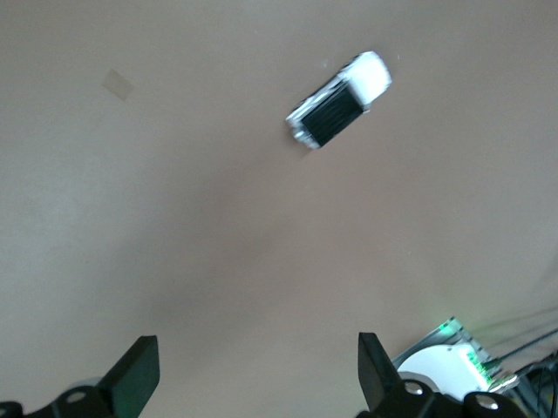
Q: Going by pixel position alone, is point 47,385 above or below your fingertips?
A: Below.
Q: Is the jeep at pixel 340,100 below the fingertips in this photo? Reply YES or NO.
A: NO.
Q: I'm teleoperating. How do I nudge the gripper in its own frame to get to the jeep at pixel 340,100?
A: Right: 7.9 cm, then up: 17.4 cm, then forward: 25.1 cm.
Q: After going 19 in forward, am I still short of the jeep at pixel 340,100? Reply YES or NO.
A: NO.
